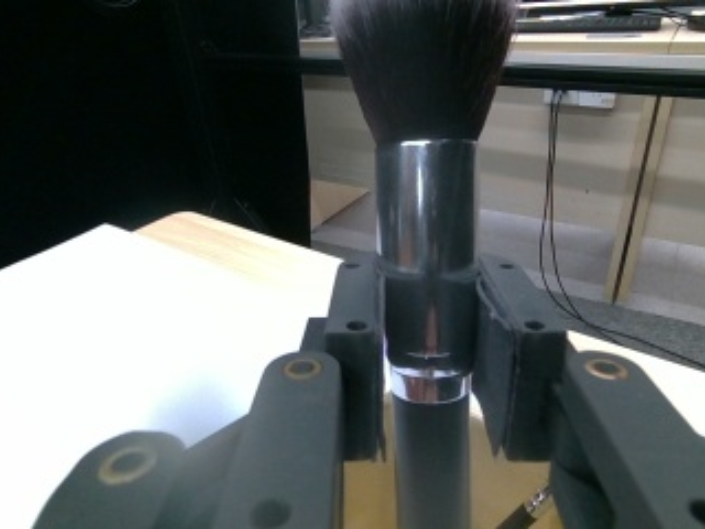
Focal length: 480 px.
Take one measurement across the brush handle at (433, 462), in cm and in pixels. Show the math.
True span ≈ 1.7 cm
Opposite edges: (394, 463), (467, 462)
Span in the image = √((467 - 394)² + (463 - 462)²) = 73 px
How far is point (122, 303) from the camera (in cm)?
42.8
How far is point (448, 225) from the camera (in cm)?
9.2
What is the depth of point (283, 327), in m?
0.383
